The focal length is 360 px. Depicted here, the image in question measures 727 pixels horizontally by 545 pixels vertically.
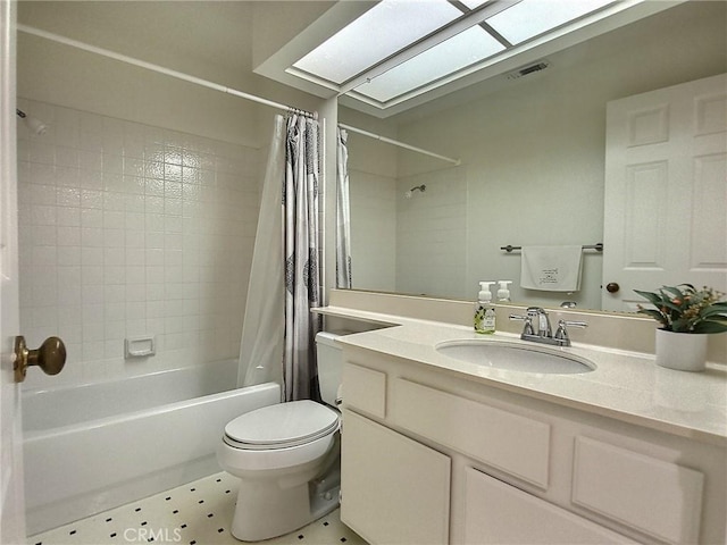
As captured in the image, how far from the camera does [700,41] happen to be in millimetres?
1044

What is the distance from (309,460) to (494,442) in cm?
79

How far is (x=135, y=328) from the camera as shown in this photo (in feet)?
7.27

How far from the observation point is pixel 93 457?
4.78ft

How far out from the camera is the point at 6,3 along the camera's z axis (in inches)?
18.7

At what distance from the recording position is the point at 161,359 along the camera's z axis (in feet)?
7.57

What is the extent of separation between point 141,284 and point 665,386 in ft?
8.25

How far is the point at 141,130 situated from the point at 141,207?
472 millimetres

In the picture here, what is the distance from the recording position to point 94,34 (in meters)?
2.03

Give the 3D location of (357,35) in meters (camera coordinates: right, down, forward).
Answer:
(-0.03, -1.07, 1.63)

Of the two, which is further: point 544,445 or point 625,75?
point 625,75

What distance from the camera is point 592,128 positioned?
125 centimetres

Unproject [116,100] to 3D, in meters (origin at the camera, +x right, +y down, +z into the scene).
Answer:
(-1.45, -1.01, 2.11)

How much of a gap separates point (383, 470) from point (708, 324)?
0.96 m

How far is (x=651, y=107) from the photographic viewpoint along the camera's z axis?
1.12 meters

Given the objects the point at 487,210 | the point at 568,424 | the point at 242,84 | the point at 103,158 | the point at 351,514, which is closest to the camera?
the point at 568,424

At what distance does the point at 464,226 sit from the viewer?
1.61m

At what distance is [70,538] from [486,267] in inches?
76.3

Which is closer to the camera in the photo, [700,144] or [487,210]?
[700,144]

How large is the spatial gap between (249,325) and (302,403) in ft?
2.05

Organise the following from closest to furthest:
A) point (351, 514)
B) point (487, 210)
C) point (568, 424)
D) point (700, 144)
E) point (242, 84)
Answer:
point (568, 424), point (700, 144), point (351, 514), point (487, 210), point (242, 84)

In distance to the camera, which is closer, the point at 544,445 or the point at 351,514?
the point at 544,445

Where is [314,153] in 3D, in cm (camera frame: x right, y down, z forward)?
(-27, -66, 200)
